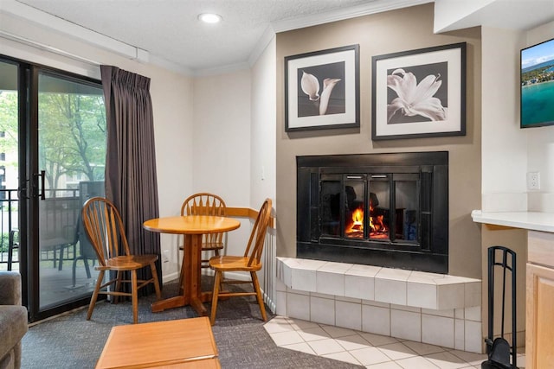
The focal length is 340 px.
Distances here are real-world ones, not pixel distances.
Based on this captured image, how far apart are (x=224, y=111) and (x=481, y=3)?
8.47 ft

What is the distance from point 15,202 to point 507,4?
3603mm

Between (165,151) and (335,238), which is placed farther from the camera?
(165,151)

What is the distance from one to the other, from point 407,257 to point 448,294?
363 mm

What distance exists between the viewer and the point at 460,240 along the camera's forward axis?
7.39ft

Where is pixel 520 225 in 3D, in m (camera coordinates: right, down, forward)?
(1.24, 0.21, 1.76)

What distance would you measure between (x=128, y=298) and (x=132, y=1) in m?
2.46

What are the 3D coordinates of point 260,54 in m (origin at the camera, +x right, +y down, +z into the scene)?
(-0.15, -1.22, 3.23)

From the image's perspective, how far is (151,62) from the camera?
3518 mm

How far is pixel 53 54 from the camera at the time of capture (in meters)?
2.71

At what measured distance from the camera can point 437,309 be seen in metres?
2.15

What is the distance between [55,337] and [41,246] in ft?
2.41

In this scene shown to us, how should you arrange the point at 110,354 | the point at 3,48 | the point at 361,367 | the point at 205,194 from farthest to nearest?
the point at 205,194, the point at 3,48, the point at 361,367, the point at 110,354

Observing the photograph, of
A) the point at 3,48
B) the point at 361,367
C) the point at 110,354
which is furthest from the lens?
the point at 3,48

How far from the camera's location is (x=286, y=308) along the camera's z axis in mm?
2725

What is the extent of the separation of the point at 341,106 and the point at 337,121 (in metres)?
0.11

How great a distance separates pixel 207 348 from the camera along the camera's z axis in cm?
146

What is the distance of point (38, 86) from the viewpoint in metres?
2.63

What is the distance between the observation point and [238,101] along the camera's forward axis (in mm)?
3760

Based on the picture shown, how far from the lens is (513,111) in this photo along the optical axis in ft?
7.31

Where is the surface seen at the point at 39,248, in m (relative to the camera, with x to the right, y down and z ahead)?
(-1.84, 0.50, 2.67)

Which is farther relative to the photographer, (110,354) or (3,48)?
(3,48)

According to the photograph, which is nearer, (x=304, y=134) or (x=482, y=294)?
(x=482, y=294)
